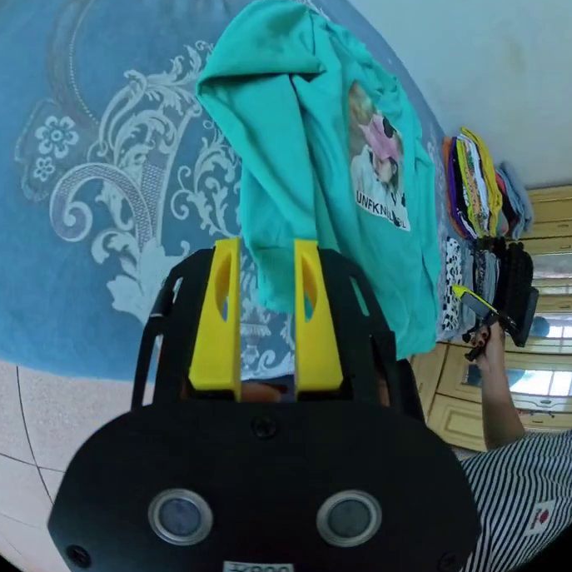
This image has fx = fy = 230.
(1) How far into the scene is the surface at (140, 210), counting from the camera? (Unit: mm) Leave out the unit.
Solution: 265
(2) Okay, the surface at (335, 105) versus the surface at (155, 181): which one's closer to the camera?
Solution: surface at (155, 181)
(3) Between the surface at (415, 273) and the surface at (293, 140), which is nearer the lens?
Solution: surface at (293, 140)
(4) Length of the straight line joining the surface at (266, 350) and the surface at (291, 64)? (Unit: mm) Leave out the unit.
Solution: 573
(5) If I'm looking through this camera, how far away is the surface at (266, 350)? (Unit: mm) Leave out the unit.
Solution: 414
